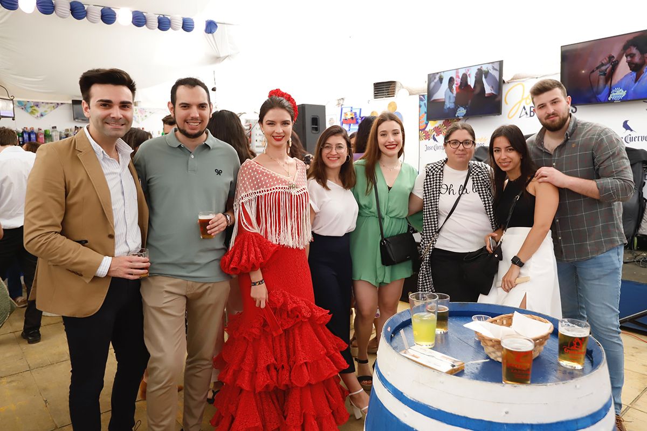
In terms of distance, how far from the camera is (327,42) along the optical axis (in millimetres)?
7395

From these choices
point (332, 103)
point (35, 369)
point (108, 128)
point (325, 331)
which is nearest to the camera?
point (108, 128)

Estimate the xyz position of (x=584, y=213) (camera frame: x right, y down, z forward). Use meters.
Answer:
(1.41, -0.01, 2.30)

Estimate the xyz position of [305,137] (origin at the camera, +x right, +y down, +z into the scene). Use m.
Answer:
(-0.25, -1.08, 5.95)

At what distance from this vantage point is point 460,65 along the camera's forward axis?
697 centimetres

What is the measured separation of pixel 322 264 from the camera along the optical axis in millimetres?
2400

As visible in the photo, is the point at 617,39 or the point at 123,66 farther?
the point at 123,66

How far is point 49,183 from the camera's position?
1.63 meters

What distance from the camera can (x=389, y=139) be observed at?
254 centimetres

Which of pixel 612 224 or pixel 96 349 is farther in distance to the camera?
pixel 612 224

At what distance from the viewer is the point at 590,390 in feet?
3.36

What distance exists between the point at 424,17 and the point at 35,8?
552cm

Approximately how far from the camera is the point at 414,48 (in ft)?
24.6

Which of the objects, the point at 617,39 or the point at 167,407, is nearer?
the point at 167,407

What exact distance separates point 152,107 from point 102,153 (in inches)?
340

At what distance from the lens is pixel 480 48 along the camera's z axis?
6648 millimetres

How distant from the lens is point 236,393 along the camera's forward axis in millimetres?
2049

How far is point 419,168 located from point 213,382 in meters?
5.88

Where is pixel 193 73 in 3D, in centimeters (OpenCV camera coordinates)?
(-233, -255, 763)

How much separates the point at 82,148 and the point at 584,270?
255 centimetres

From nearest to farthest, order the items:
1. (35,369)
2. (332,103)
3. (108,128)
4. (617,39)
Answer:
(108,128), (35,369), (617,39), (332,103)

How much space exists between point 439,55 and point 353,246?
5.73m

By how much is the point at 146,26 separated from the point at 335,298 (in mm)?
5108
